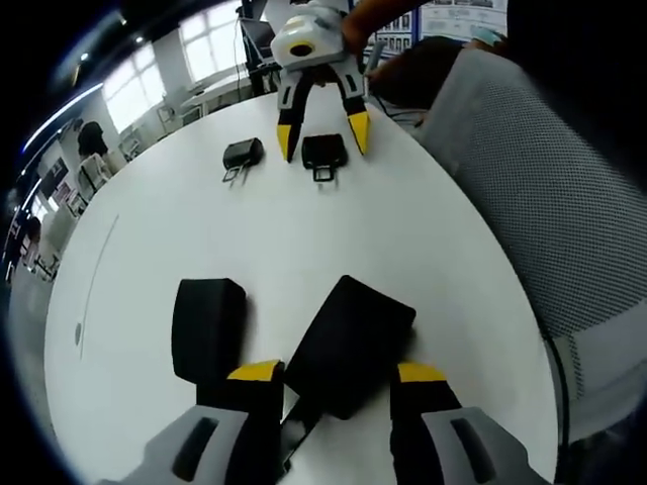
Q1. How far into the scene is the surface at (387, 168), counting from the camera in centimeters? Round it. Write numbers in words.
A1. Twenty-two centimetres.

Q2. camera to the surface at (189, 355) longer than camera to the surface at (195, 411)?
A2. Yes.

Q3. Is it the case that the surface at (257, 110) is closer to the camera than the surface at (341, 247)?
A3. No.

